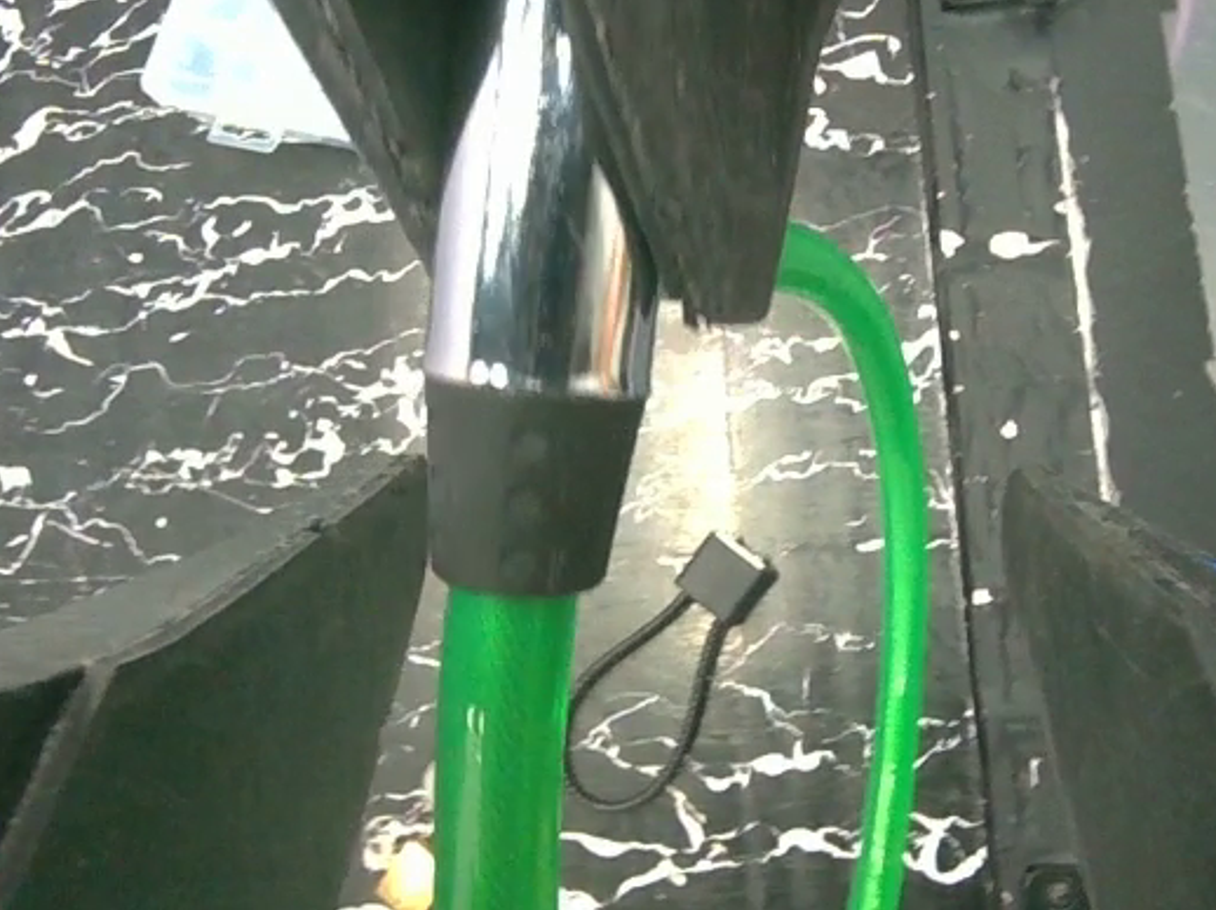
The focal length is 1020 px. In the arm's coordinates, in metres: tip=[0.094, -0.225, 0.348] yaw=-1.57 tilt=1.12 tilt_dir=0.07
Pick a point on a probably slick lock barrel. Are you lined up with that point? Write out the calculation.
Probably slick lock barrel: at (541, 329)
Where the gripper would land, going straight down: (709, 482)
Offset right in the image ≈ -0.003 m
Offset up in the image ≈ 0.005 m
Image right, in the arm's axes = (cos(yaw), sin(yaw)) = (cos(-1.57), sin(-1.57)) = (0.001, -1.000)
Image up, in the arm's axes = (-sin(yaw), cos(yaw)) = (1.000, 0.001)
Move = offset right × image right + offset up × image up = -0.003 × (0.001, -1.000) + 0.005 × (1.000, 0.001) = (0.005, 0.003) m
Target = tip + move = (0.094, -0.225) + (0.005, 0.003) = (0.099, -0.222) m
Length of the move = √(0.005² + 0.003²) = 0.006 m
Lined up (within 0.02 m)? 0.006 < 0.02, so yes
